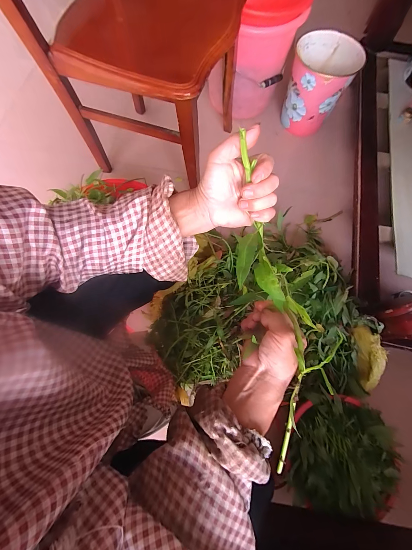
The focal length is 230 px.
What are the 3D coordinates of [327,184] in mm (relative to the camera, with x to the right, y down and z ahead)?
(476, -355, 919)

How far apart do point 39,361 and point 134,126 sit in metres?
0.672

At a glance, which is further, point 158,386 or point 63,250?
point 158,386

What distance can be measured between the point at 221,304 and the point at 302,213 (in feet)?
1.795

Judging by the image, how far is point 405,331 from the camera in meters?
0.517

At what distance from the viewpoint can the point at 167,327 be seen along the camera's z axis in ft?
2.119

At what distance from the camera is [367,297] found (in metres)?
0.690

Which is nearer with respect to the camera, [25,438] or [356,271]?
[25,438]

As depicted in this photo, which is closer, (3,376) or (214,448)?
(3,376)

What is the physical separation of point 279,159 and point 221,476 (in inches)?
42.13

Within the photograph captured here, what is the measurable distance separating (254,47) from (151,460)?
3.497ft

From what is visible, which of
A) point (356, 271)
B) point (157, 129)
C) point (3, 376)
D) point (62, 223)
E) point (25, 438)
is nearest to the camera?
point (3, 376)

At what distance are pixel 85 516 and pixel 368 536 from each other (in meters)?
0.557

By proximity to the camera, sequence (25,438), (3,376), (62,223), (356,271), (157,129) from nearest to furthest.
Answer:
(3,376), (25,438), (62,223), (157,129), (356,271)

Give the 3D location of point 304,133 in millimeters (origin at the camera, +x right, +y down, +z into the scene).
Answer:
(401, -576, 957)

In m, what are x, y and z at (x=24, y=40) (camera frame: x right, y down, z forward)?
(-0.416, -0.537, 0.538)

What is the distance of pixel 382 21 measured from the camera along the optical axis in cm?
94.5

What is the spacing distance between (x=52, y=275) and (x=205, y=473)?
26.7 centimetres

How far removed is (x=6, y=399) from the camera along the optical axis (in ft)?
0.597

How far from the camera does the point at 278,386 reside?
253 mm

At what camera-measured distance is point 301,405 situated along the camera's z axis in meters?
0.611

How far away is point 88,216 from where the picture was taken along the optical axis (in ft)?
0.910

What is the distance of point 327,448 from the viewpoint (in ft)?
1.753
